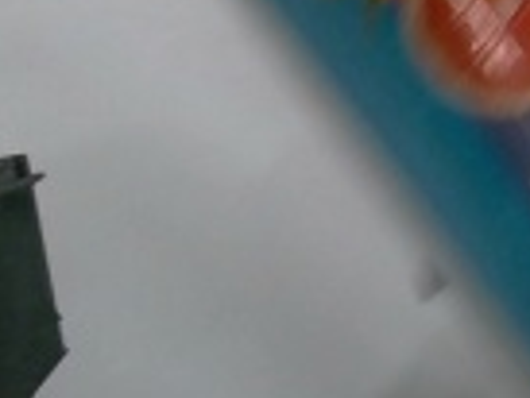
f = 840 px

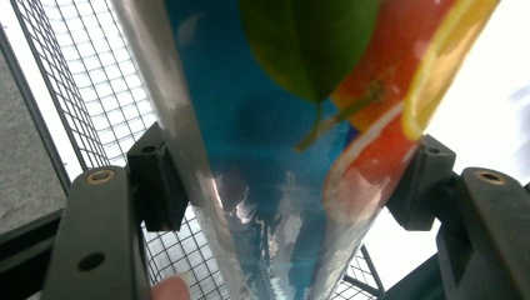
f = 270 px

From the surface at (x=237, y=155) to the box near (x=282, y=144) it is one centimetre.
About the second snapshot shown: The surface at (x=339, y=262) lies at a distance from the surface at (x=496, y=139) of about forty-three centimetres.
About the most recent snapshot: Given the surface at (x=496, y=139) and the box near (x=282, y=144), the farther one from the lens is the surface at (x=496, y=139).
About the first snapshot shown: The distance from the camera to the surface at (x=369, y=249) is thirty-six centimetres.
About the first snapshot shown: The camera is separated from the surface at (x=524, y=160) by fifteen centimetres.
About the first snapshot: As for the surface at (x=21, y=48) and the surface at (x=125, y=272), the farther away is the surface at (x=21, y=48).
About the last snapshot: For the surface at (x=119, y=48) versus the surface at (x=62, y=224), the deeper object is the surface at (x=119, y=48).
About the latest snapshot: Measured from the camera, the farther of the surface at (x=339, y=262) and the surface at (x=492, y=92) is the surface at (x=492, y=92).
